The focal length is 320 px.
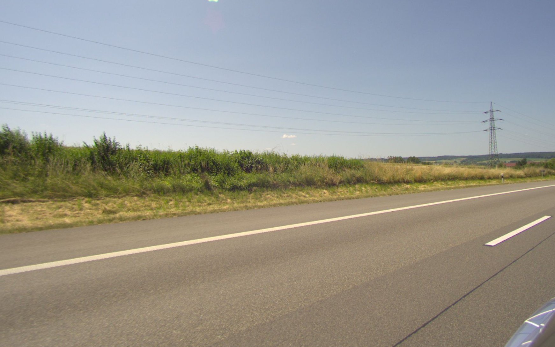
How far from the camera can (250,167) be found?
1803 cm

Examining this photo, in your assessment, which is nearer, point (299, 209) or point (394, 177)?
point (299, 209)

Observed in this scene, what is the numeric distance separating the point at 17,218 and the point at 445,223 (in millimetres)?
12072

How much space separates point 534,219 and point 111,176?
1466 centimetres

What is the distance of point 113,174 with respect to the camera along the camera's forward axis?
43.0 feet

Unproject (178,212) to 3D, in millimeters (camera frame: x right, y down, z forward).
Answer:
(-3224, 1213, 10350)

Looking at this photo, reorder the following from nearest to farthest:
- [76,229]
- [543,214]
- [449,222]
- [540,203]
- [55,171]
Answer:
[76,229] < [449,222] < [543,214] < [55,171] < [540,203]

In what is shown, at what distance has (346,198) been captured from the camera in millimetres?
15766

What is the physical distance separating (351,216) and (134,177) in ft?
29.6

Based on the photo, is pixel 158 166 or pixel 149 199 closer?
pixel 149 199

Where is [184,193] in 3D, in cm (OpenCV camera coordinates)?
(-396, 84, 1359)

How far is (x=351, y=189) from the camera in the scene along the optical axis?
20044 mm

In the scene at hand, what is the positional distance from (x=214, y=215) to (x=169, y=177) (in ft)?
17.6

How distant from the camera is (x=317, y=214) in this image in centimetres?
1030

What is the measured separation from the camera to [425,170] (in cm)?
2903

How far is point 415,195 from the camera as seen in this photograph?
17790 millimetres

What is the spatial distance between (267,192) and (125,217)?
25.9 ft

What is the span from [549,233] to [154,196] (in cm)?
1244

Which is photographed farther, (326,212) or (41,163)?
(41,163)

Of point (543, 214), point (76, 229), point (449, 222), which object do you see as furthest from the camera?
point (543, 214)

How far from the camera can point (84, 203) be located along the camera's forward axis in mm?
11100

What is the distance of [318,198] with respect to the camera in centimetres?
1478

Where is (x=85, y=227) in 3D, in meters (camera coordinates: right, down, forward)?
(-4.86, 1.31, 8.11)
